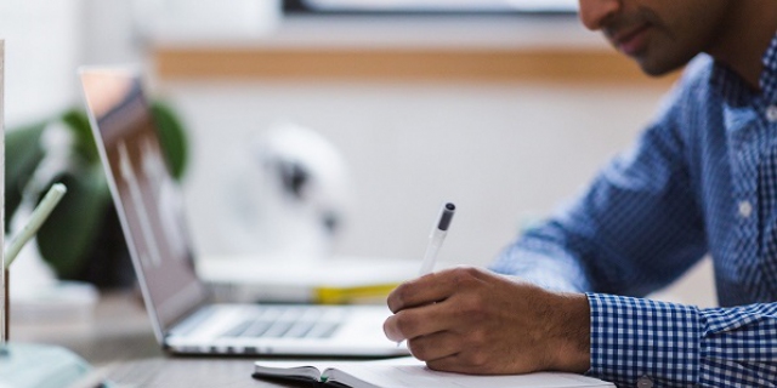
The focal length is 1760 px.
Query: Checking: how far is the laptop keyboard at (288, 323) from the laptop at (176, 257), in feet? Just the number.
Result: 0.4
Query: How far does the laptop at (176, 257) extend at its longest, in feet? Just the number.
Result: 1.0
